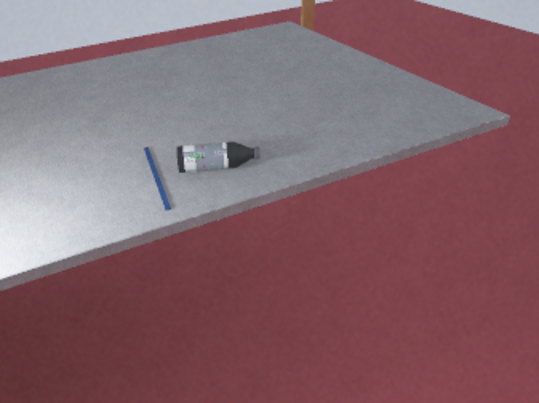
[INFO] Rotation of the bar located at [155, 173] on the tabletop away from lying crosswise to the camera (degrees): 69°
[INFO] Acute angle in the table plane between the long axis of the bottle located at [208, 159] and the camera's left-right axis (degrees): 8°
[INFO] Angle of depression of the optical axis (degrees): 35°
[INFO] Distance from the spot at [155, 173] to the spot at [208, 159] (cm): 13.5 cm
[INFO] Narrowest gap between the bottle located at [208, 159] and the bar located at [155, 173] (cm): 4.7 cm
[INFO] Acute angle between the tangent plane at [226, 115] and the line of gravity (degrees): 90°
